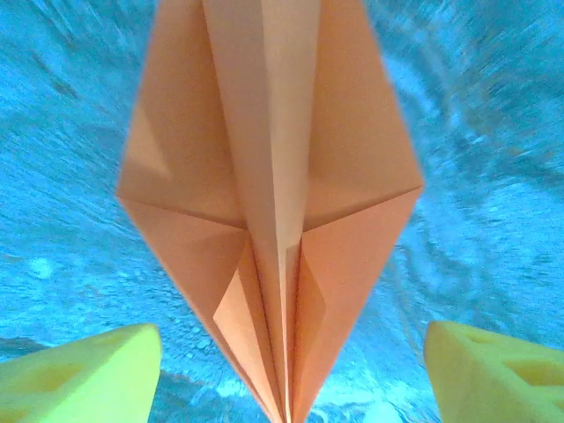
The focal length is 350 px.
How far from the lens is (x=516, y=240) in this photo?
0.161 m

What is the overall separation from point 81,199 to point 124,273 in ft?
0.127

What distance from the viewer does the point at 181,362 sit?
165 millimetres

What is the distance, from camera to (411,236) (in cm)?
16.0

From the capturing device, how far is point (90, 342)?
0.078m

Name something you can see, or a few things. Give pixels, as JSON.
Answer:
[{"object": "plane", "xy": [273, 176]}]

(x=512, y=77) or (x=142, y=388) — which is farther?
(x=512, y=77)

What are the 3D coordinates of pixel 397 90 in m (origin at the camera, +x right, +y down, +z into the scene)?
(0.050, -0.054, 0.153)

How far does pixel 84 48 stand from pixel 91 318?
12.2 centimetres

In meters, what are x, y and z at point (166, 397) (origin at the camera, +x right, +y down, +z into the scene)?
(-0.058, 0.090, 0.166)

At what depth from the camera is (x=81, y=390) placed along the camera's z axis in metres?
0.061

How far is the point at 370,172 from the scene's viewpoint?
0.420 feet

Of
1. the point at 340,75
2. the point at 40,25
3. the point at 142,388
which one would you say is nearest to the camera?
the point at 142,388

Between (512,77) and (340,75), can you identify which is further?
(512,77)

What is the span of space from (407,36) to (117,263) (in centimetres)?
16.6

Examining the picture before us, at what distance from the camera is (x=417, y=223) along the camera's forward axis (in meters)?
0.160

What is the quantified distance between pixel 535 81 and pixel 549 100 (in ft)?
0.035

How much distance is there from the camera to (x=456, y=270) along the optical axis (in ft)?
0.532
